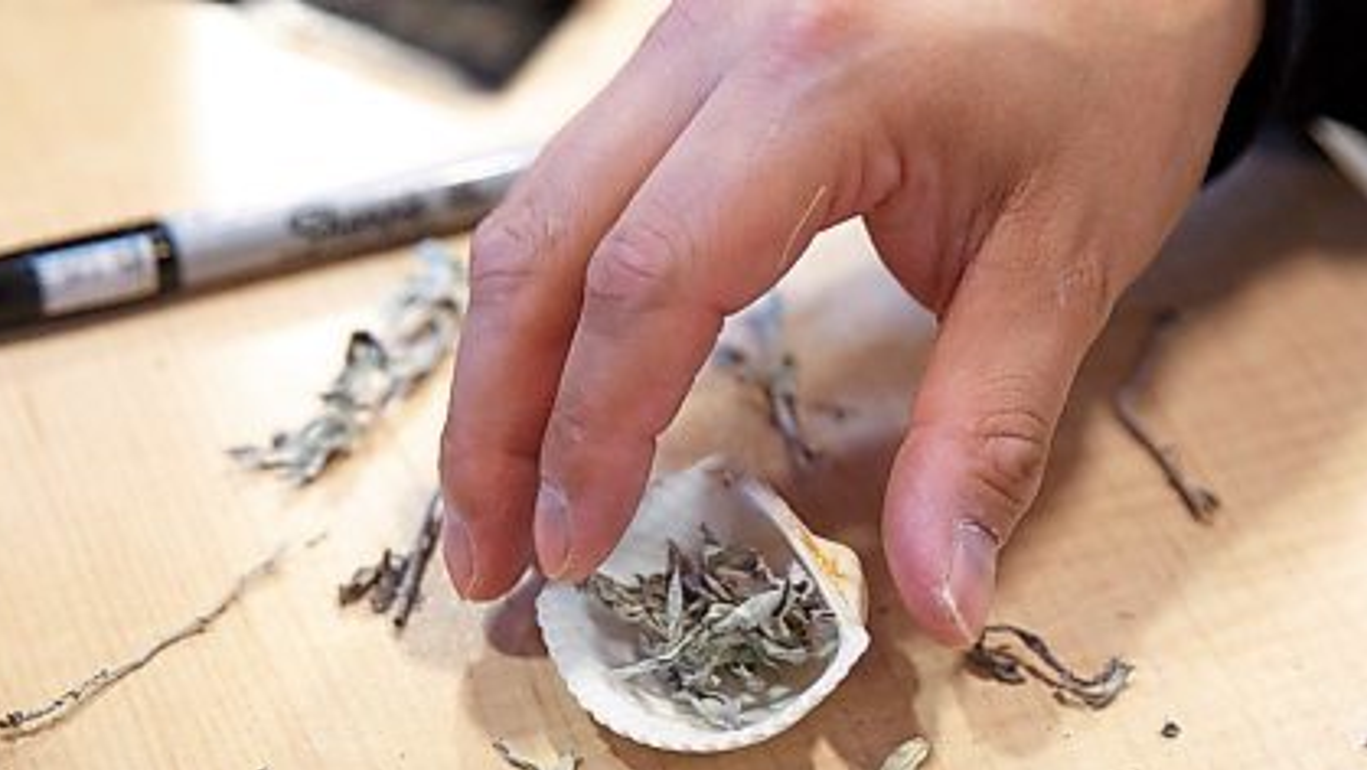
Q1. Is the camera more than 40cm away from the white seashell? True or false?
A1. True.

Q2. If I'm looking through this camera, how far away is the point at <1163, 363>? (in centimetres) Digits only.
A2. 52.9

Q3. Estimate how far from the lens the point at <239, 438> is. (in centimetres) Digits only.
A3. 50.7

